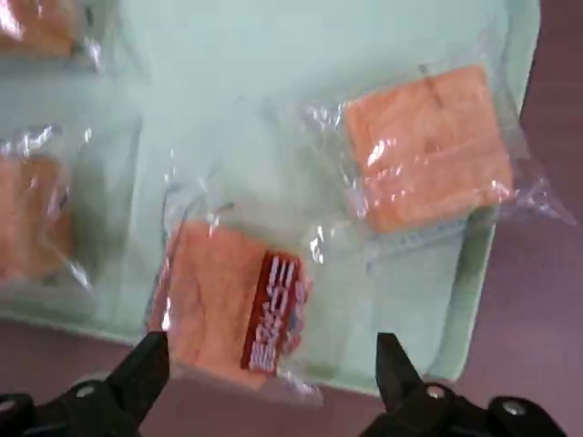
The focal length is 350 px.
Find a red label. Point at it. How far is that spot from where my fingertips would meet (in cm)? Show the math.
Where the fingertips would meet: pixel (274, 338), depth: about 15.6 cm
Red label: pixel (274, 304), depth: about 17.5 cm
Ahead = object depth - fingertip depth = 17.5 - 15.6 = 1.9 cm
Right of the fingertips: about -0.1 cm
Down from the fingertips: about -1.1 cm
Straight-line distance = sqrt(ahead^2 + right^2 + down^2) = sqrt(1.9^2 + (-0.1)^2 + (-1.1)^2) = 2.2 cm
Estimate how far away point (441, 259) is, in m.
0.22
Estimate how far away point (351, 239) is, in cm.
22.7
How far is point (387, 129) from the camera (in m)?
0.18
